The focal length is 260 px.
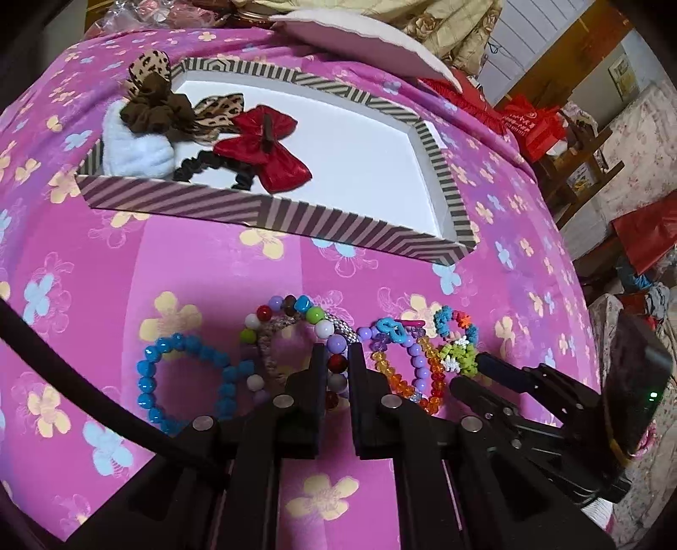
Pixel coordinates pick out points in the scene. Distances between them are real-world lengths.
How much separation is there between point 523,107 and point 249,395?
1.571 metres

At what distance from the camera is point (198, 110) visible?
17.1 cm

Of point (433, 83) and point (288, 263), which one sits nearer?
point (288, 263)

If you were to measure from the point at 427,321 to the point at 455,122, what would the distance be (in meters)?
0.505

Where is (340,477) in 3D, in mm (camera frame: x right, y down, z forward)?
(1, 120, 129)

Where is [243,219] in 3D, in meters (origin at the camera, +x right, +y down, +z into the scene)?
(-0.065, -0.044, 0.165)

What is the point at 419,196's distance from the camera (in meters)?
0.266

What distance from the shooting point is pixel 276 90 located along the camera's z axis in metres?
0.257

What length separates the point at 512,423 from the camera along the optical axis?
11.5 centimetres

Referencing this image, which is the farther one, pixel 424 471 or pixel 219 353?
pixel 219 353

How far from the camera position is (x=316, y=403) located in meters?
0.081

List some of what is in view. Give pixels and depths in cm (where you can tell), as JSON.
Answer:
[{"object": "pink flowered cloth", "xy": [127, 262], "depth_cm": 12.9}, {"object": "blue bead bracelet", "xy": [186, 381]}, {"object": "multicoloured big-bead bracelet", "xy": [296, 313]}, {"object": "red bow", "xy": [267, 148], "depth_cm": 18.5}, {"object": "striped box", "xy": [262, 212], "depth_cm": 15.8}]

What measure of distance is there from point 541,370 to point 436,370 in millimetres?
107

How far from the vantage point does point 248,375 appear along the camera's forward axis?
13.5cm

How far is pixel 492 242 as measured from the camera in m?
0.303

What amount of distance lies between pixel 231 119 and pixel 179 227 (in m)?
0.124

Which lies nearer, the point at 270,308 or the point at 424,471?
the point at 424,471

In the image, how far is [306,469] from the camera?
0.125 m
